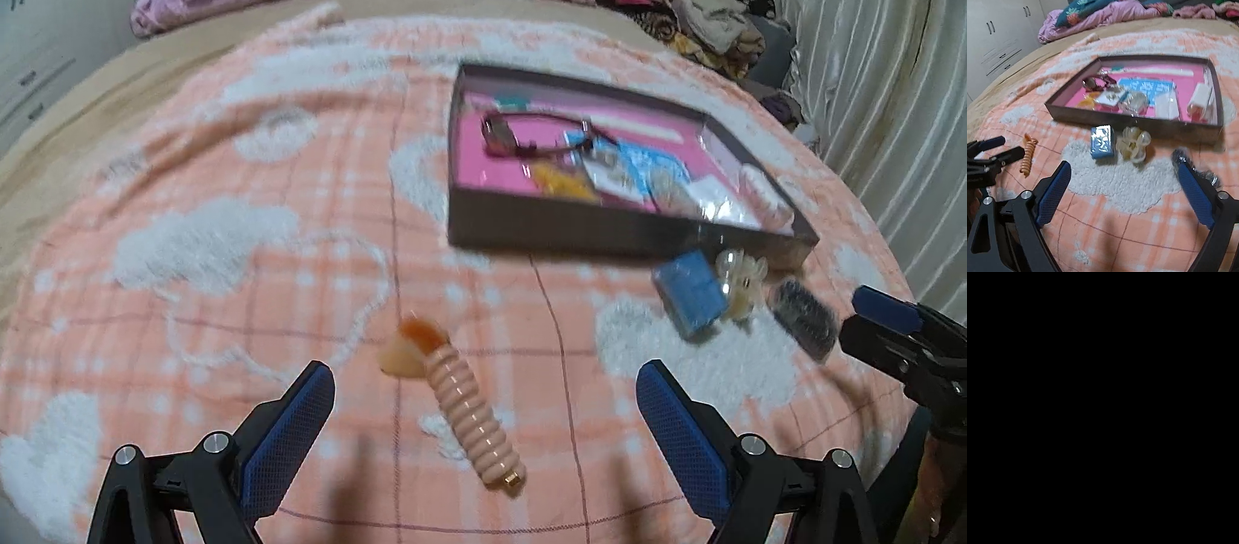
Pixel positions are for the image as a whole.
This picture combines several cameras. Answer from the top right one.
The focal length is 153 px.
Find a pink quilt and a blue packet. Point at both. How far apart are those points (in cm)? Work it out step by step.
Pink quilt: at (1101, 17), depth: about 124.2 cm
Blue packet: at (1102, 142), depth: about 20.2 cm
Gap in the image plane: about 109.8 cm
Depth gap = 124.2 - 20.2 = 104.0 cm
Straight-line distance = sqrt(gap in the image plane^2 + depth gap^2) = sqrt(109.8^2 + 104.0^2) = 151.2 cm
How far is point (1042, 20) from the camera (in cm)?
206.8
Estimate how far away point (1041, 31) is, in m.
1.332
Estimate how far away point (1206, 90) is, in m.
0.208
